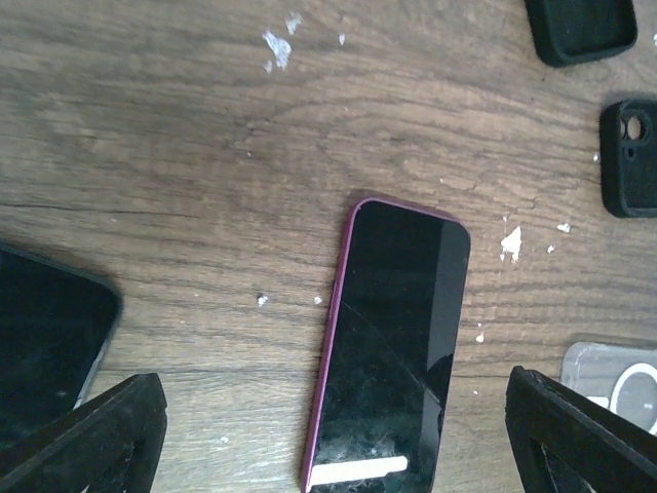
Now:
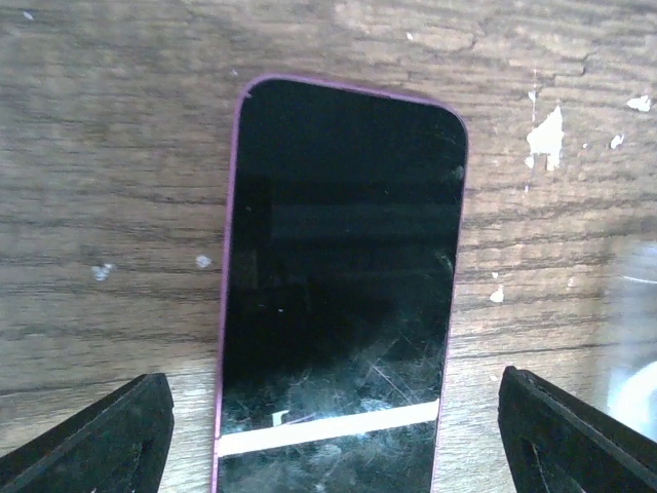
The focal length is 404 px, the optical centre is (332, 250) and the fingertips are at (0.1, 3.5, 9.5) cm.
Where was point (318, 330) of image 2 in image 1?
[382, 348]
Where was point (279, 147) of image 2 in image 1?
[372, 239]
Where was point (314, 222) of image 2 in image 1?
[385, 283]
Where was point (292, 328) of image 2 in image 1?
[367, 345]
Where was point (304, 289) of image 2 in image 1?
[376, 322]
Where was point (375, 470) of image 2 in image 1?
[406, 444]
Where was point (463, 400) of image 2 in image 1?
[457, 405]
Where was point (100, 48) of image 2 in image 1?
[281, 174]
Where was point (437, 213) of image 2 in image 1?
[453, 284]
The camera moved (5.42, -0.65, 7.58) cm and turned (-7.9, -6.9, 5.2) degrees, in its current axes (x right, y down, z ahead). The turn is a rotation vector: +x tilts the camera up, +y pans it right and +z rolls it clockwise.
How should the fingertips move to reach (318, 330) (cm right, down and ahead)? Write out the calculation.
Match in image 1: (382, 348)
Lens distortion: small
With the camera's turn undone = (382, 348) rotated by (7.9, 6.9, -5.2) degrees = (437, 285)
Parallax in x = 437 − 318 = 119 px
Pixels from centre = 437 − 332 = 105 px
Depth = (focal length × move right − pixels from centre × move ahead) ÷ parallax = (404 × 5.42 − 105 × 7.58) ÷ 119 = (2189.68 − 795.9) ÷ 119 = 1393.78 ÷ 119 = 11.7 cm
Right of the camera = (x − centre x) × depth ÷ focal length = (318 − 332) × 11.7 ÷ 404 = -0.4 cm
Down from the camera = (y − centre y) × depth ÷ focal length = (330 − 250) × 11.7 ÷ 404 = 2.3 cm
Offset = (right, down, depth) − fingertips = (-0.4, 2.3, 11.7) − (0.1, 3.5, 9.5) = (-0.5, -1.2, 2.2) cm
Would the fingertips close on that exact spot? no
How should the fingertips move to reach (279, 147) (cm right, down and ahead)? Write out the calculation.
Match in image 1: (372, 239)
Lens distortion: small
With the camera's turn undone = (372, 239) rotated by (7.9, 6.9, -5.2) degrees = (419, 176)
Parallax in x = 419 − 279 = 140 px
Pixels from centre = 419 − 332 = 87 px
Depth = (focal length × move right − pixels from centre × move ahead) ÷ parallax = (404 × 5.42 − 87 × 7.58) ÷ 140 = (2189.68 − 659.46) ÷ 140 = 1530.22 ÷ 140 = 10.9 cm
Right of the camera = (x − centre x) × depth ÷ focal length = (279 − 332) × 10.9 ÷ 404 = -1.4 cm
Down from the camera = (y − centre y) × depth ÷ focal length = (147 − 250) × 10.9 ÷ 404 = -2.8 cm
Offset = (right, down, depth) − fingertips = (-1.4, -2.8, 10.9) − (0.1, 3.5, 9.5) = (-1.5, -6.3, 1.4) cm
Would the fingertips close on that exact spot? no
